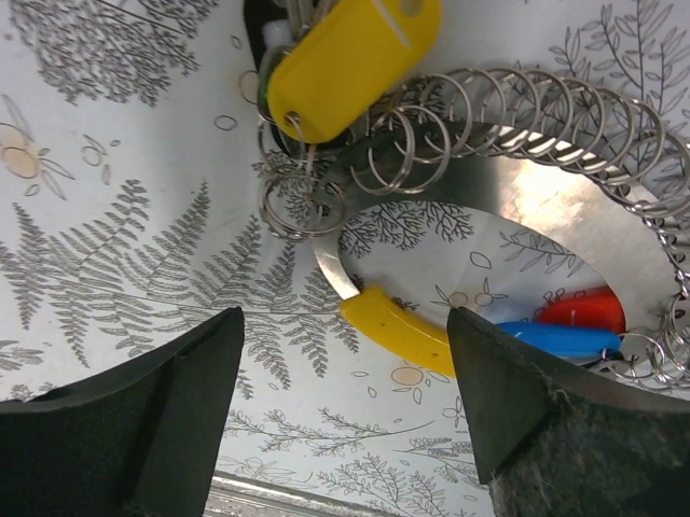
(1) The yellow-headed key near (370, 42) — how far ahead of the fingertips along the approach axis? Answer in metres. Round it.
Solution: 0.02 metres
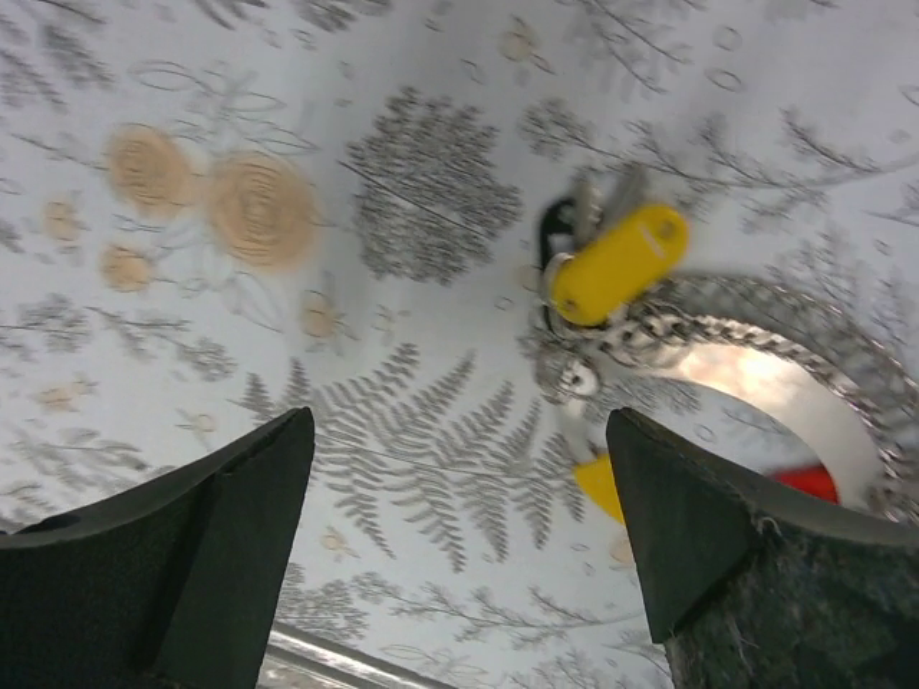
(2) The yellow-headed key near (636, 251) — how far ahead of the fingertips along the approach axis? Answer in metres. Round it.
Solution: 0.06 metres
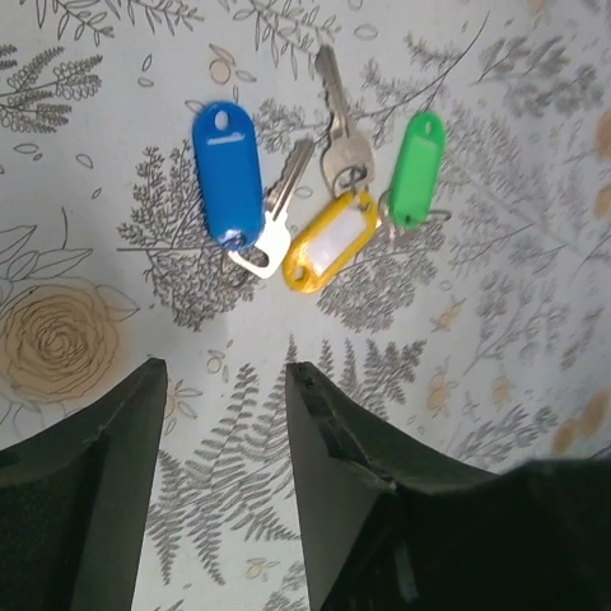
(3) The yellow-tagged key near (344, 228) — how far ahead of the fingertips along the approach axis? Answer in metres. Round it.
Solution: 0.07 metres
